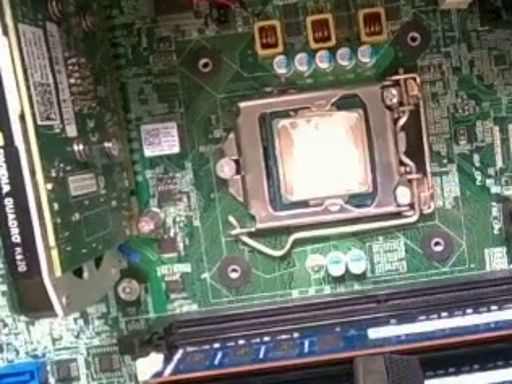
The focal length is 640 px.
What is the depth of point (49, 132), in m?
0.166
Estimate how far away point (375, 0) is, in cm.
23.0
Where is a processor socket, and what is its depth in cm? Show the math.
Location: (337, 159)
Edge pixels: (226, 184), (426, 151)
Size in pixels = √((426 − 226)² + (184 − 151)²) = 203 px
Actual size ≈ 7.3 cm
Distance = focal length × actual size ÷ size in pixels = 640 × 7.3 ÷ 203 = 23.0 cm
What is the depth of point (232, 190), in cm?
23.1
